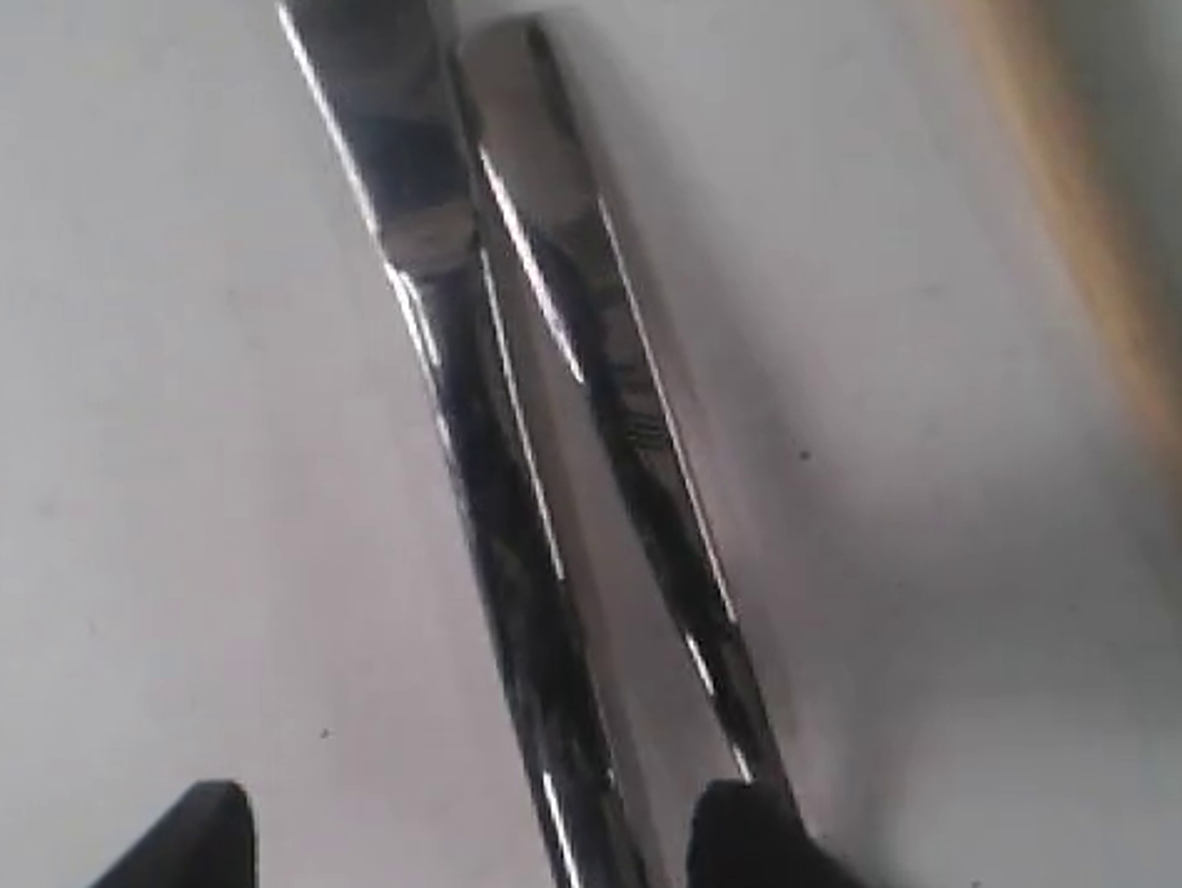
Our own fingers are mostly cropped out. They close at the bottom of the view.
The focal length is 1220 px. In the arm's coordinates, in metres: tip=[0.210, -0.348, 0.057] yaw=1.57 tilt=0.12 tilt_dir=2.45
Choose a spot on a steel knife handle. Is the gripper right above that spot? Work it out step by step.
Steel knife handle: pixel (502, 550)
Going straight down, the gripper lands at: (458, 762)
Gap right in the picture ≈ 0.004 m
Gap up in the picture ≈ 0.026 m
Picture right, in the arm's axes = (cos(yaw), sin(yaw)) = (cos(1.57), sin(1.57)) = (0.001, 1.000)
Picture up, in the arm's axes = (-sin(yaw), cos(yaw)) = (-1.000, 0.001)
Move = gap right × picture right + gap up × picture up = 0.004 × (0.001, 1.000) + 0.026 × (-1.000, 0.001) = (-0.026, 0.004) m
Target = tip + move = (0.210, -0.348) + (-0.026, 0.004) = (0.184, -0.344) m
Distance to move = √((-0.026)² + 0.004²) = 0.026 m
Lined up (within 0.02 m)? 0.026 ≥ 0.02, so no
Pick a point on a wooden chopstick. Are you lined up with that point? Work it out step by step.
Wooden chopstick: pixel (1135, 325)
Going straight down, the gripper lands at: (458, 762)
Gap right in the picture ≈ 0.071 m
Gap up in the picture ≈ 0.050 m
Picture right, in the arm's axes = (cos(yaw), sin(yaw)) = (cos(1.57), sin(1.57)) = (0.001, 1.000)
Picture up, in the arm's axes = (-sin(yaw), cos(yaw)) = (-1.000, 0.001)
Move = gap right × picture right + gap up × picture up = 0.071 × (0.001, 1.000) + 0.050 × (-1.000, 0.001) = (-0.050, 0.071) m
Target = tip + move = (0.210, -0.348) + (-0.050, 0.071) = (0.160, -0.277) m
Distance to move = √((-0.050)² + 0.071²) = 0.087 m
Lined up (within 0.02 m)? 0.087 ≥ 0.02, so no
